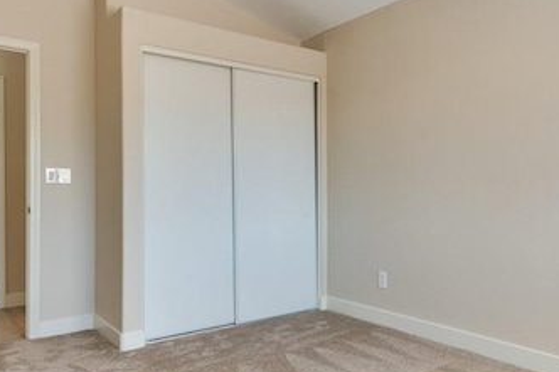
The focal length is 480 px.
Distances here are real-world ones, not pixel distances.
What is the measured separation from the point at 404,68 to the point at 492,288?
5.38ft

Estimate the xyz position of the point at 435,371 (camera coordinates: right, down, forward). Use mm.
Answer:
(885, 1049, 2627)

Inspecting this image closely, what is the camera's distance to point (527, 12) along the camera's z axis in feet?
8.48

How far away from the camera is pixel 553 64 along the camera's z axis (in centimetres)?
247

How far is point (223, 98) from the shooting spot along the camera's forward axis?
12.1ft

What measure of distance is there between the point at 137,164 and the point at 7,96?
7.11ft

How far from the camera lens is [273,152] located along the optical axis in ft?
12.8

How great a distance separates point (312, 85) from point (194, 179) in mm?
1312

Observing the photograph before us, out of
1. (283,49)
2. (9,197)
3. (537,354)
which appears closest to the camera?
(537,354)

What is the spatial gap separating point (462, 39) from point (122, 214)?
2464 mm

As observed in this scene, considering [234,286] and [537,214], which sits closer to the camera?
[537,214]

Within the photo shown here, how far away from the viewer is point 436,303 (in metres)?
3.14

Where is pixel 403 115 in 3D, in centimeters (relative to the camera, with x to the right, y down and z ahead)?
(90, -51, 339)

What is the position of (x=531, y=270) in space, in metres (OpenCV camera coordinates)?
(1.44, 0.48, 2.58)

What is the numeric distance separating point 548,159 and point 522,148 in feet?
0.54

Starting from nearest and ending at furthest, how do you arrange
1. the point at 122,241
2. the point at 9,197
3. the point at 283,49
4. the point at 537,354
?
the point at 537,354
the point at 122,241
the point at 283,49
the point at 9,197

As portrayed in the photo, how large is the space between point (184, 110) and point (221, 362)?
67.5 inches

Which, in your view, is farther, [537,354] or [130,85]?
[130,85]

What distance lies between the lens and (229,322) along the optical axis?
3711 mm

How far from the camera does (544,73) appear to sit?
2.51 metres

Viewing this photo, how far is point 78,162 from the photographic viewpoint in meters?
3.83

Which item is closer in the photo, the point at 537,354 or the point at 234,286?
the point at 537,354

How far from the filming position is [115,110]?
11.3 feet
